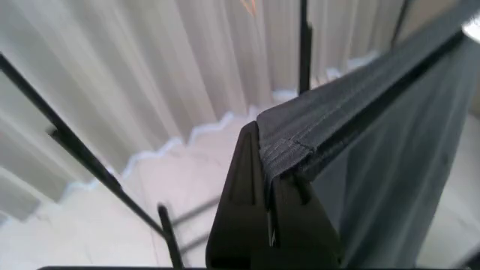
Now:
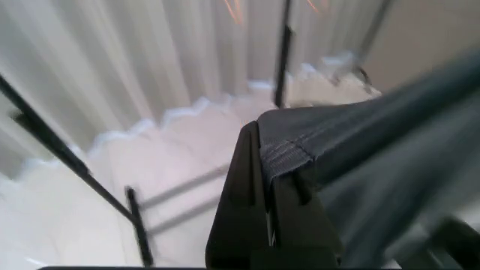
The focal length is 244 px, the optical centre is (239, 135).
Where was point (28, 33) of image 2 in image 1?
[66, 64]
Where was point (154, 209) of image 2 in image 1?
[187, 225]
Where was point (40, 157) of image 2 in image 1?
[80, 180]
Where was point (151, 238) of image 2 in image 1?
[183, 253]
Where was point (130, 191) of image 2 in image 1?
[161, 208]
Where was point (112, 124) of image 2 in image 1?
[143, 145]
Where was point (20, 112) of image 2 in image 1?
[55, 128]
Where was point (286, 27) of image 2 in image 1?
[305, 22]
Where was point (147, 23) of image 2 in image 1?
[169, 44]
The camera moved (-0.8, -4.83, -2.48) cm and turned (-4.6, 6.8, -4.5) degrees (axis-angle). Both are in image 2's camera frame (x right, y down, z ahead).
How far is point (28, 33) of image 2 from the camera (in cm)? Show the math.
Same point in image 1: (66, 64)
Lens distortion: small
With the camera's turn undone = (66, 64) rotated by (4.6, -6.8, 4.5) degrees = (20, 17)
Shift in y = 17 − 33 = -16 px
Pixels from centre = 17 − 135 = -118 px
Depth = (focal length × move down − pixels from centre × move ahead) ÷ shift = (244 × (-4.83) − (-118) × (-2.48)) ÷ (-16) = (-1178.52 − 292.64) ÷ (-16) = -1471.16 ÷ (-16) = 91.9 cm
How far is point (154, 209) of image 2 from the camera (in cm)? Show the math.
Same point in image 1: (187, 225)
Lens distortion: small
With the camera's turn undone = (187, 225) rotated by (4.6, -6.8, 4.5) degrees = (151, 201)
Shift in y = 201 − 209 = -8 px, too small to triangulate
Estimated depth ≈ 116.3 cm
